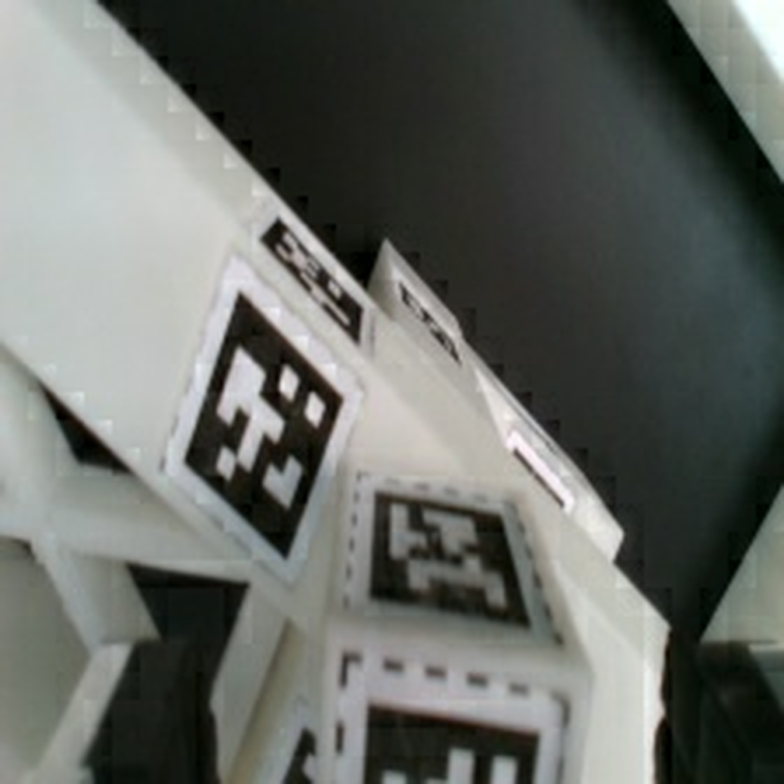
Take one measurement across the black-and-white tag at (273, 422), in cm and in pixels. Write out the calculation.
True size ~ 2.8 cm
Edges: (188, 394), (341, 445)
Size in the image = sqrt((341 - 188)**2 + (445 - 394)**2) = 161 px
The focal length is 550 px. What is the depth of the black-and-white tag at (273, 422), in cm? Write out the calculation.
Depth = focal length * true size / size in the image = 550 * 2.8 / 161 = 9.6 cm
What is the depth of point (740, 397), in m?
0.203
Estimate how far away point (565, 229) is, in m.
0.190
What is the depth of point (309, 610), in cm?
10.7
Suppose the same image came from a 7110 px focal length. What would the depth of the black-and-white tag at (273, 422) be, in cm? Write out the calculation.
Depth = focal length * true size / size in the image = 7110 * 2.8 / 161 = 123.7 cm
